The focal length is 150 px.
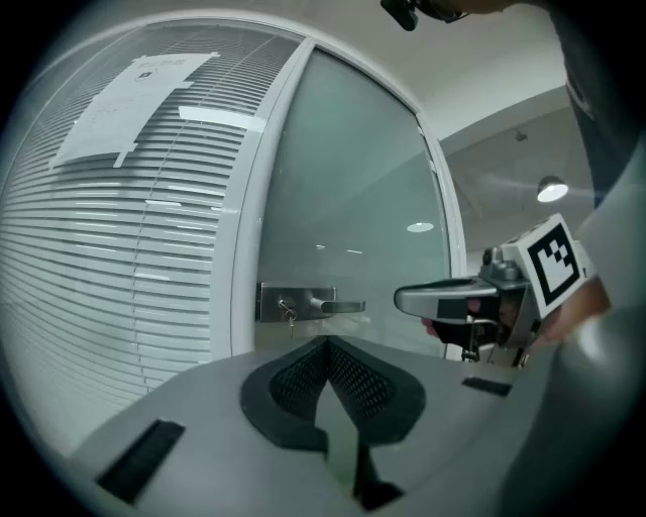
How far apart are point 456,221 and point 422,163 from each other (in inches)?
14.72

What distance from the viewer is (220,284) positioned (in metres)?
0.21

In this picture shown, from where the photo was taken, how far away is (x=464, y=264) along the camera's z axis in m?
0.65

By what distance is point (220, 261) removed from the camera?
0.713 ft

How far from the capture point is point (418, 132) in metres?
0.71

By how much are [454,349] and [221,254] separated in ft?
3.48

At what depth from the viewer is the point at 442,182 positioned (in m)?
0.67

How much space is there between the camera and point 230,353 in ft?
0.69

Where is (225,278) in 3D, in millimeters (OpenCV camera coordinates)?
(-159, 31, 218)

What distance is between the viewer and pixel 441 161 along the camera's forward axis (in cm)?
69.9

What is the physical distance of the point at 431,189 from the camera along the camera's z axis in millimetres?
669

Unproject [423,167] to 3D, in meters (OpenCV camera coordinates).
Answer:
(0.539, -0.503, 0.676)

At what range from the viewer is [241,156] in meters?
0.24

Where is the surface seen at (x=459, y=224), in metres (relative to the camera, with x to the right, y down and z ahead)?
(0.753, -0.191, 0.678)
